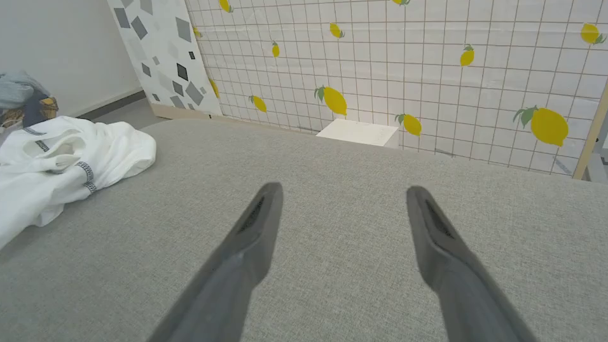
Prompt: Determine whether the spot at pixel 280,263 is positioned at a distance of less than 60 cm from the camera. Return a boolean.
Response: true

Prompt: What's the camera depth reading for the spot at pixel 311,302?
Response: 22.4 cm

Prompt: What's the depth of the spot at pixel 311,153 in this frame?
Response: 41.1 cm

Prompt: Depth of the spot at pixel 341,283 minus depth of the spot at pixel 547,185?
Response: -5.8 cm

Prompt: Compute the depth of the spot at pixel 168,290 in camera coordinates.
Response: 25.5 cm

